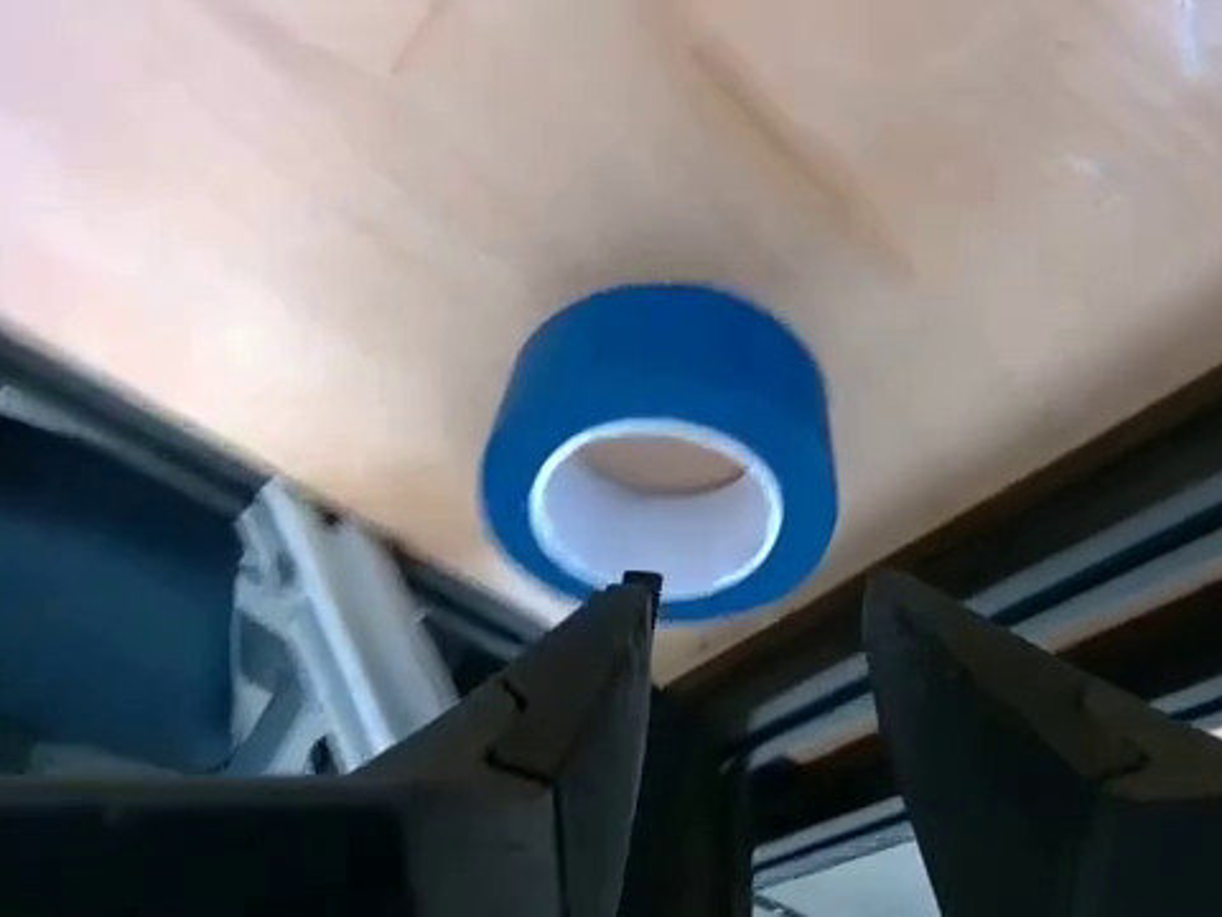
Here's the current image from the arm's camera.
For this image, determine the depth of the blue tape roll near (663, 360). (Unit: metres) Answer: 0.134 metres
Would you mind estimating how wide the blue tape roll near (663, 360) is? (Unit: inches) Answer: 2.3 inches
